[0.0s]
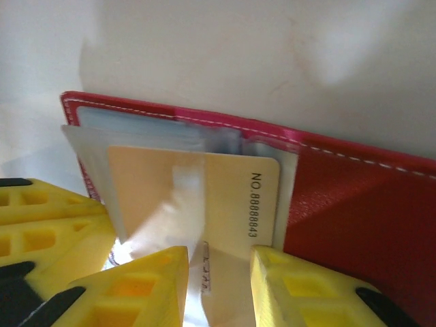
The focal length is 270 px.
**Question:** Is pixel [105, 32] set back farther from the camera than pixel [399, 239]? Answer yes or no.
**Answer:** Yes

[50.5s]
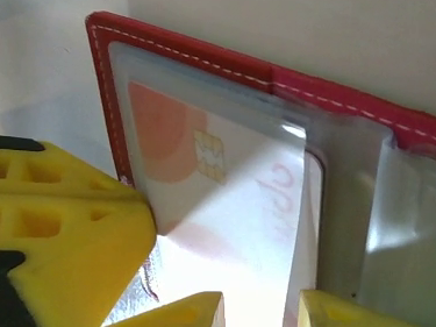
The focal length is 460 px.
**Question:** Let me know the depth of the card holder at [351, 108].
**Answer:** 7.4 cm

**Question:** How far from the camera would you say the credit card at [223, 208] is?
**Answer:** 10.3 cm

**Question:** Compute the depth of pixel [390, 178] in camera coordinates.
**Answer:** 7.0 cm

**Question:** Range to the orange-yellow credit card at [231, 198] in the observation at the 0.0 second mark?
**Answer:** 8.1 cm

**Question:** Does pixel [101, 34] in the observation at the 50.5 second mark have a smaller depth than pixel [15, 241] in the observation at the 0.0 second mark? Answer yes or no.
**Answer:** No

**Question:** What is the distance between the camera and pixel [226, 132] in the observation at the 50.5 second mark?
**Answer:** 9.1 cm

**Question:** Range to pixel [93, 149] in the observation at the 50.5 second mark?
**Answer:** 16.3 cm

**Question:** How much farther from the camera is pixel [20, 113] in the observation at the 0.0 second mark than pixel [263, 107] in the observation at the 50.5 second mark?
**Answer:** 6.9 cm

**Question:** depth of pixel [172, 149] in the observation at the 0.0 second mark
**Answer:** 8.1 cm

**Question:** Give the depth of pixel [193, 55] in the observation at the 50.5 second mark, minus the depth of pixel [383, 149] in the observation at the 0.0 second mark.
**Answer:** 3.6 cm

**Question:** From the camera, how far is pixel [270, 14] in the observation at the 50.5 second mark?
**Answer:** 8.2 cm

